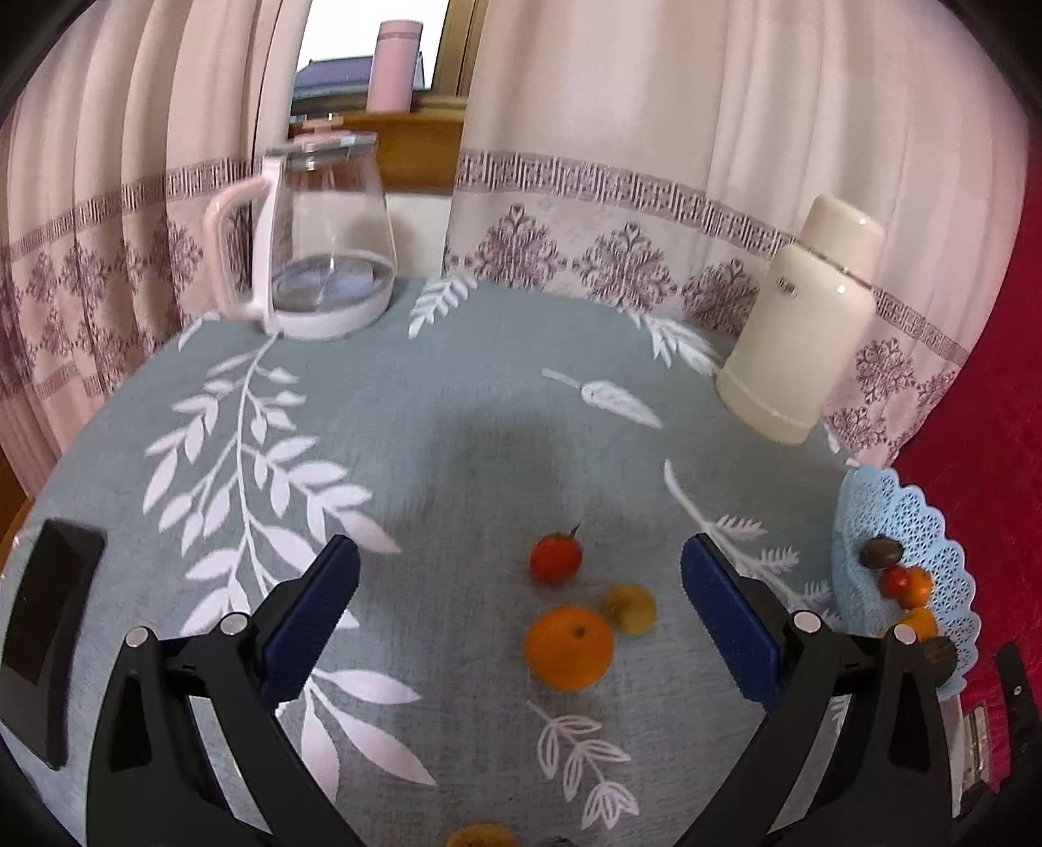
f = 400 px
Suppose the cream thermos is dragged straight away from the small red tomato located at <554, 559>. Which way does it move in the camera's view, right or left?
Right.
Which of the two gets the smaller horizontal pixel coordinate, the cream thermos or the small red tomato located at <554, 559>?
The small red tomato.
If you spun the picture half a turn, which of the small red tomato located at <554, 559> or the cream thermos would sit lower in the frame?
The cream thermos.
With only the camera's flash lighting them and equally reflective surfaces, which should I tell someone will look brighter, the cream thermos or the blurred yellowish fruit located at <629, 608>?
The blurred yellowish fruit.
A robot must accept the correct claim about distance to the camera. Which does it accept: the cream thermos is nearer or the blurred yellowish fruit located at <629, 608> is nearer?
The blurred yellowish fruit is nearer.
